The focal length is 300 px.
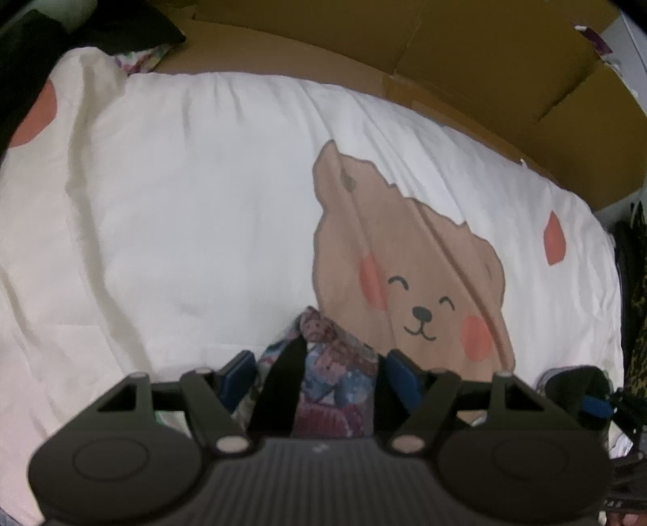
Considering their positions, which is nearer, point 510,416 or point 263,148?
point 510,416

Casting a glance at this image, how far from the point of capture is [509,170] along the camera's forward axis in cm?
30.2

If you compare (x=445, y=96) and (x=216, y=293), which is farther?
(x=445, y=96)

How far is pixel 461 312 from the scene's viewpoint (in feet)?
0.707

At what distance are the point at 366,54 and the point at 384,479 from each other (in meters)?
0.431

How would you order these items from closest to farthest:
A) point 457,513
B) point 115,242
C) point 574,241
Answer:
point 457,513 → point 115,242 → point 574,241

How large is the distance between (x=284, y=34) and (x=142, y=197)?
30.8 centimetres

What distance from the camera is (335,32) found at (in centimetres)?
29.0

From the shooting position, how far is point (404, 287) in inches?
8.15

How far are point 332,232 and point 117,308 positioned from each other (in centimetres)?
14.7

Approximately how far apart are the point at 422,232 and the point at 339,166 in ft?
0.266

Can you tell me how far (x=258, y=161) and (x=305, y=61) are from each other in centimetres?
19.5

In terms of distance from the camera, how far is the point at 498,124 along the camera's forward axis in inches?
13.72

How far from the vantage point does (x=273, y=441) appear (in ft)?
0.190

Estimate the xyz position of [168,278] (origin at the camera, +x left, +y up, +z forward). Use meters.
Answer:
(0.092, 0.001, 0.164)

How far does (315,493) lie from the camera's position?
4.4cm

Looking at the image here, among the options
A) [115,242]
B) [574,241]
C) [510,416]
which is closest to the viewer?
[510,416]

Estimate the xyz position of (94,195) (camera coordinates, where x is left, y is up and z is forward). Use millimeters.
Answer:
(153, 57, 154)

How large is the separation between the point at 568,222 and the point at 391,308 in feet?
1.096

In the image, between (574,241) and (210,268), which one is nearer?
(210,268)

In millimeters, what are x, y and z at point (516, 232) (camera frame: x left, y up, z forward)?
(-204, 51, 268)

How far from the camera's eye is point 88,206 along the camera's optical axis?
151 millimetres

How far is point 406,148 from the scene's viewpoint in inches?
9.75
